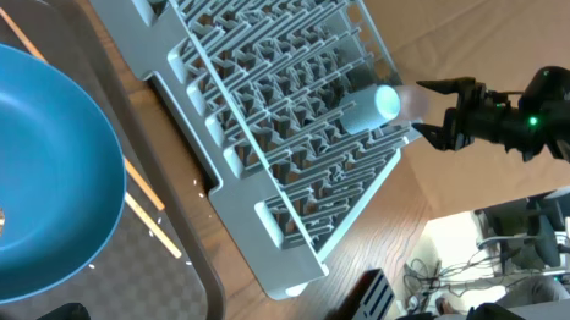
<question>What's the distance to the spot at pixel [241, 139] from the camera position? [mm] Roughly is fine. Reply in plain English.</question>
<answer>I'd say 429 millimetres.</answer>
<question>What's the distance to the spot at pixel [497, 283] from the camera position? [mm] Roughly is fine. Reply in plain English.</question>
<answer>I'd say 2699 millimetres.</answer>
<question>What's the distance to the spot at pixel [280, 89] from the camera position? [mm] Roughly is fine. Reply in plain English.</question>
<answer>I'd say 640 millimetres.</answer>
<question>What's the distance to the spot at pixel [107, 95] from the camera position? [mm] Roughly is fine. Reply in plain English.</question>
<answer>I'd say 424 millimetres.</answer>
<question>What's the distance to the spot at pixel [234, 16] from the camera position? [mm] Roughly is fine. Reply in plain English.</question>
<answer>I'd say 608 millimetres.</answer>
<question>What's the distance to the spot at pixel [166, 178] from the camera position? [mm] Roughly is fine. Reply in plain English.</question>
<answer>I'd say 433 millimetres.</answer>
